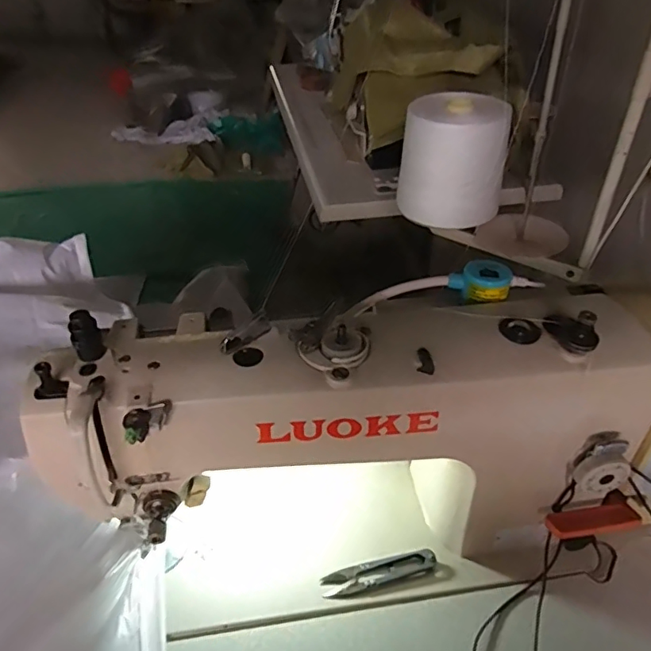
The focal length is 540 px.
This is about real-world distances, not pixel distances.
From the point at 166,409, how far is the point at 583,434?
0.31 m

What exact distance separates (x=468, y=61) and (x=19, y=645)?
1.10 meters

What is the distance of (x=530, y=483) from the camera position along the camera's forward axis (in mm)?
445

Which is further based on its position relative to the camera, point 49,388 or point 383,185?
point 383,185

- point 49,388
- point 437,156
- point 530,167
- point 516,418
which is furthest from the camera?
point 530,167

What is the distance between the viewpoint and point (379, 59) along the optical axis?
43.18 inches

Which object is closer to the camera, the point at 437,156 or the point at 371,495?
the point at 371,495

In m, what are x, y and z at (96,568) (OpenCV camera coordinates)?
(-0.198, 0.210, 0.464)

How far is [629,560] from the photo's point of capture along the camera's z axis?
0.49 meters

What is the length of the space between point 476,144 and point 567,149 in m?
0.70

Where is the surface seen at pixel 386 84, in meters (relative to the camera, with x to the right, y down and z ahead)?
(0.124, -0.491, 1.093)

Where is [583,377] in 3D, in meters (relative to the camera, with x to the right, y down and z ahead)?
(0.181, 0.037, 0.376)

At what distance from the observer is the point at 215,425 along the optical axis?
1.197ft

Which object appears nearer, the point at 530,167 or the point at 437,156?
the point at 437,156

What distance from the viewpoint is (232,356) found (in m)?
0.38

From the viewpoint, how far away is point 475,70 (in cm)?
103.7

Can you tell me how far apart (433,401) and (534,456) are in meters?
0.12

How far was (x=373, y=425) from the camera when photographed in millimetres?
374

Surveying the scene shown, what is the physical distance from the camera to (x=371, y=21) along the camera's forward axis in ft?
3.97

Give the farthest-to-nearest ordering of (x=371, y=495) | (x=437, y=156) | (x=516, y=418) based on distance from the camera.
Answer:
(x=437, y=156), (x=371, y=495), (x=516, y=418)

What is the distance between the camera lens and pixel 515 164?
1.17 meters

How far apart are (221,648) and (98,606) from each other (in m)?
0.11

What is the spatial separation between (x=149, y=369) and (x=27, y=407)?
0.08 meters
